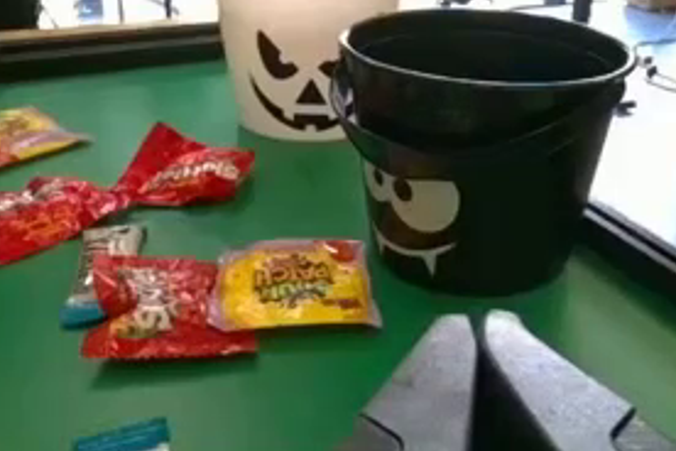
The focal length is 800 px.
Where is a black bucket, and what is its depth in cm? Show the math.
Position in the image: (481, 84)
Edges: (349, 78), (623, 78)
Size in the image = 623 - 349 = 274 px
Real size ≈ 12.5 cm
Depth = focal length · real size / size in the image = 800 · 12.5 / 274 = 36.5 cm
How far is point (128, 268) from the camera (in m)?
0.39
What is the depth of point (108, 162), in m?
0.53
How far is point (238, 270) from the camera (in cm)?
39.7
